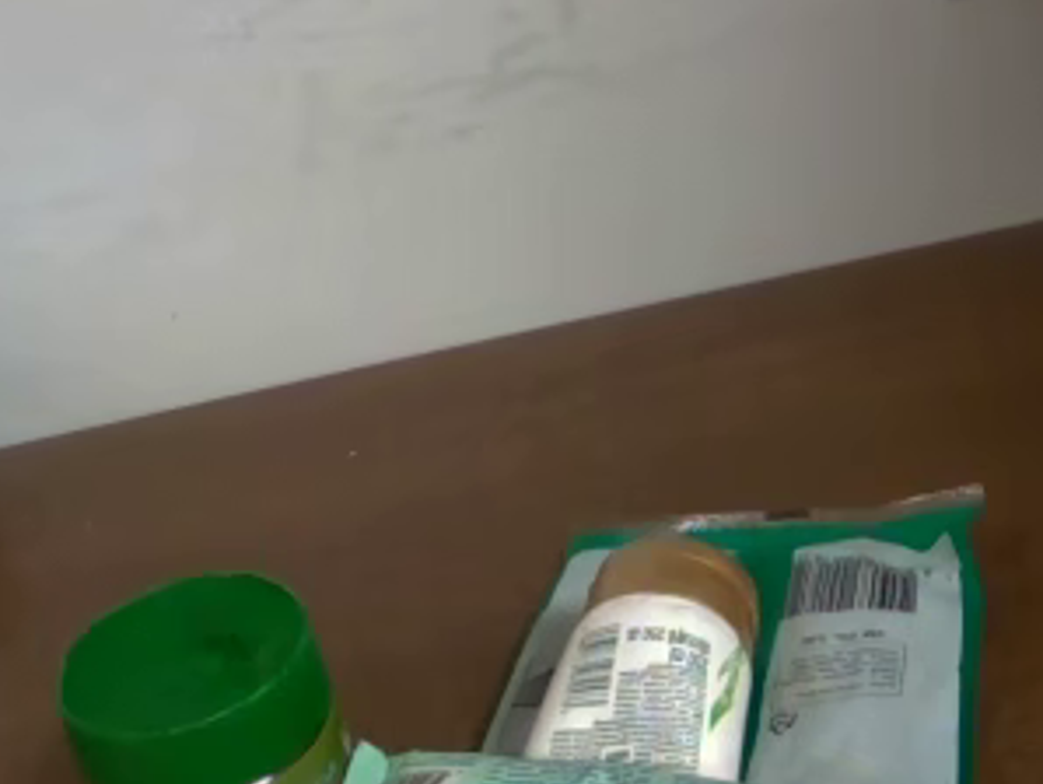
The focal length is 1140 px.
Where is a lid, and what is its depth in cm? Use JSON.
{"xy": [197, 687], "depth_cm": 26.9}
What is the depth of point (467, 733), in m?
0.361
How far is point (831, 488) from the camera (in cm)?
43.6
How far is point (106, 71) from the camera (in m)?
0.553
